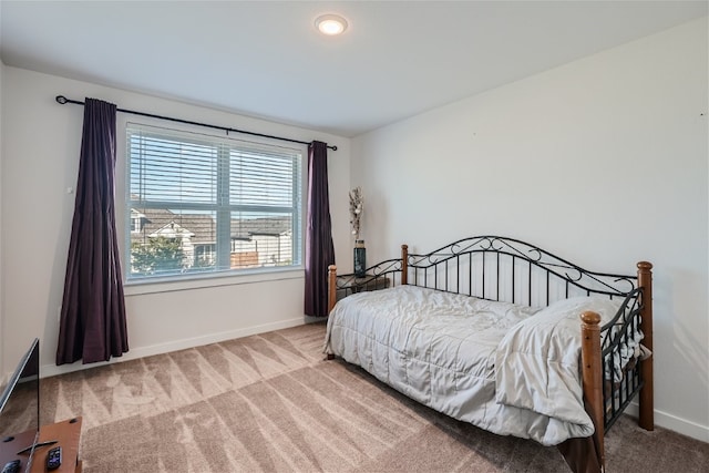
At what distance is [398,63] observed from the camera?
239 cm

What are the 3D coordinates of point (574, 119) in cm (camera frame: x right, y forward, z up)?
(153, 236, 82)

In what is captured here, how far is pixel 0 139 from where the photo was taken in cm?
241

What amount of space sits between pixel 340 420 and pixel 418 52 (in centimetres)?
238

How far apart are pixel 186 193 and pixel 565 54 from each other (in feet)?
10.7

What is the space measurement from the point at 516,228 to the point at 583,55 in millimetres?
1250

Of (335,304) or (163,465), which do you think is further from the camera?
(335,304)

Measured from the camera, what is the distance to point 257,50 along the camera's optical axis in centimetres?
222

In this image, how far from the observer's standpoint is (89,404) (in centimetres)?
221

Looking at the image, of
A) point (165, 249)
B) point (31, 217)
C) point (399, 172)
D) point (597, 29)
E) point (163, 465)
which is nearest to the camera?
point (163, 465)

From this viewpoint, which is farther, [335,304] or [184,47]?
[335,304]

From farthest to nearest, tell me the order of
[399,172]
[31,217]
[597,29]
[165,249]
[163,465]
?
1. [399,172]
2. [165,249]
3. [31,217]
4. [597,29]
5. [163,465]

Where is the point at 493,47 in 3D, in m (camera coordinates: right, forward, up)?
(0.89, 2.17, 1.21)

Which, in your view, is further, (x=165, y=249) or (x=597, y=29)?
(x=165, y=249)

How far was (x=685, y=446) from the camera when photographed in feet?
5.91

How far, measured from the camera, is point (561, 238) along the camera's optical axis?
8.00ft

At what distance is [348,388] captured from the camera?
2.43 meters

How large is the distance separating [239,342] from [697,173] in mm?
3657

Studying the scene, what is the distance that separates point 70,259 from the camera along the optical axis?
2.55 meters

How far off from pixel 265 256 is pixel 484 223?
7.57ft

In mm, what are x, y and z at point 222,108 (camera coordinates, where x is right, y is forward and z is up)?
(-1290, 3307, 1252)

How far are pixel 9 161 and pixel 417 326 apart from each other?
10.3ft

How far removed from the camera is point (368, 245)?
4156 millimetres
